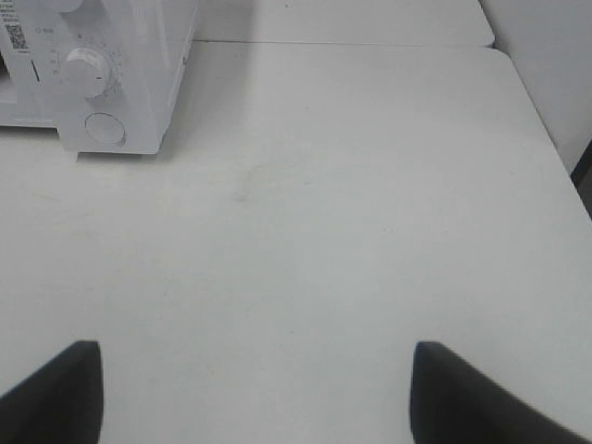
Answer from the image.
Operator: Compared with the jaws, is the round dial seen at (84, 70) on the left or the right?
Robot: Left.
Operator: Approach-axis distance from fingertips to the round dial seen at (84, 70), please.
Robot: Approximately 0.360 m.
